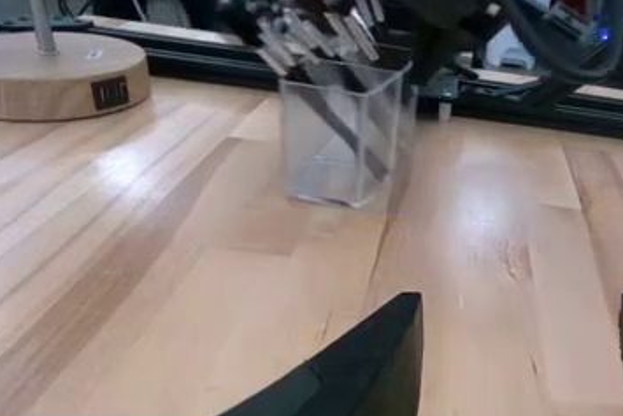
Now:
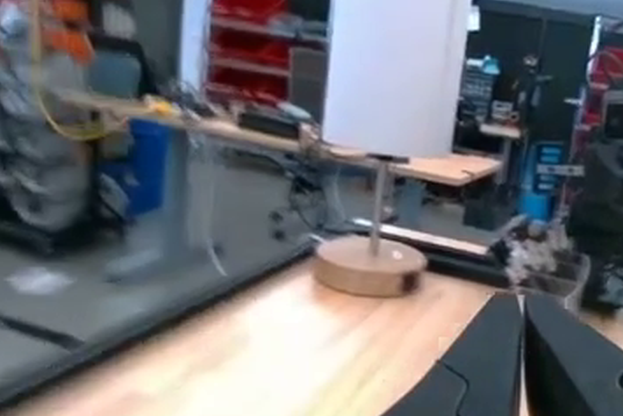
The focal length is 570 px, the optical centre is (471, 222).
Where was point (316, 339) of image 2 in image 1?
out of view
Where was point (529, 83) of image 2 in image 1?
out of view
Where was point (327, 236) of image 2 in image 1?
out of view
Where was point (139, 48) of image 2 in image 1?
out of view
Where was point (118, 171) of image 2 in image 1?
out of view
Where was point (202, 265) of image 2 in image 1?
out of view
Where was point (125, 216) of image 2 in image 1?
out of view
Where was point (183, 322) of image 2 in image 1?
out of view
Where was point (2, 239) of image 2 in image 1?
out of view
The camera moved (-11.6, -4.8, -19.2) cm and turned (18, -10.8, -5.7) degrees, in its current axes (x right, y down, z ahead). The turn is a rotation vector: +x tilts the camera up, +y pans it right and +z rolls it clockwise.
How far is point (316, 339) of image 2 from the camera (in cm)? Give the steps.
Same point in image 1: out of view, so can't triangulate
Estimated depth ≈ 54.7 cm
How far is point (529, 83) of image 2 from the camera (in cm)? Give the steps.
Same point in image 1: out of view, so can't triangulate
Estimated depth ≈ 420.8 cm
